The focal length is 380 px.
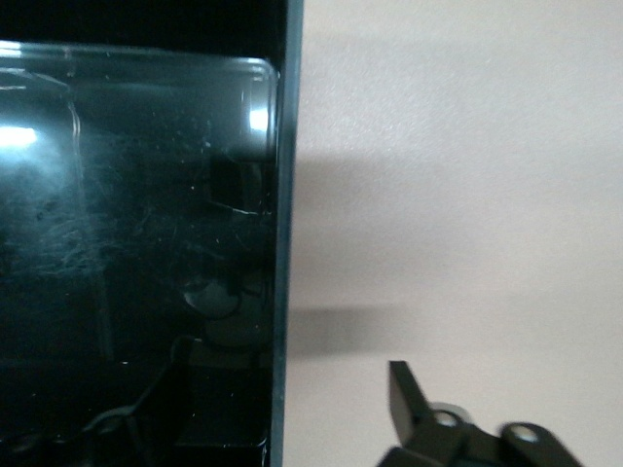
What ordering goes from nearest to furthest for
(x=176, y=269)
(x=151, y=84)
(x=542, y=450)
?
(x=542, y=450) < (x=151, y=84) < (x=176, y=269)

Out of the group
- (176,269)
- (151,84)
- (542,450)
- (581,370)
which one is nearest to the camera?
(542,450)

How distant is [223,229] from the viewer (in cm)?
19.3

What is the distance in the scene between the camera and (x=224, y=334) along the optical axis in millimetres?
205

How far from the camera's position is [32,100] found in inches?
6.86

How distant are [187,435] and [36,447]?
0.139 m

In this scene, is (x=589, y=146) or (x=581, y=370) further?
(x=581, y=370)

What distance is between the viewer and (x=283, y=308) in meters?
0.123

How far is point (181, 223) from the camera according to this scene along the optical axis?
0.629 ft

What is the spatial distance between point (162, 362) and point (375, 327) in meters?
0.122

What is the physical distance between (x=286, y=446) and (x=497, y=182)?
0.669 ft

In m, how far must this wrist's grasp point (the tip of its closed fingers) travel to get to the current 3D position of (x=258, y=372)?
0.054

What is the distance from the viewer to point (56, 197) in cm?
18.6

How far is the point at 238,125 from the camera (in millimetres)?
183

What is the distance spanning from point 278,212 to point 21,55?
0.154m

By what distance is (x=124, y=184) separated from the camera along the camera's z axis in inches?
7.34

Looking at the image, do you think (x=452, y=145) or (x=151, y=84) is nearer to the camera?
(x=151, y=84)

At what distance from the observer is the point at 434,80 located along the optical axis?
0.195 m

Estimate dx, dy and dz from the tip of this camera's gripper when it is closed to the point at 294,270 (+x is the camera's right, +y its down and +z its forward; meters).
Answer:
(0.000, -0.040, 0.049)

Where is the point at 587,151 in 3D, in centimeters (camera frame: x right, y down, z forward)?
(15.1, -4.6, 20.6)

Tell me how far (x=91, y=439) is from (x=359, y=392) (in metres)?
0.162

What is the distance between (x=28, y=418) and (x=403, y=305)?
0.726 feet

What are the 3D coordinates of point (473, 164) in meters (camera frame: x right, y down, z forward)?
(0.087, -0.038, 0.205)

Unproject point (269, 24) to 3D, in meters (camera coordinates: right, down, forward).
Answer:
(-0.018, -0.085, 0.152)

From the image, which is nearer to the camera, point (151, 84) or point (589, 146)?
point (151, 84)

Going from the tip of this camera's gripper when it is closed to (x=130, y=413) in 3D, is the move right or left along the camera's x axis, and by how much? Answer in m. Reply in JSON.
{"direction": "left", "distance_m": 0.045}

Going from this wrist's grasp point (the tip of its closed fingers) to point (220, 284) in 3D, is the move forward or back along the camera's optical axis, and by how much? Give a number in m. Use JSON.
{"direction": "forward", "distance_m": 0.036}
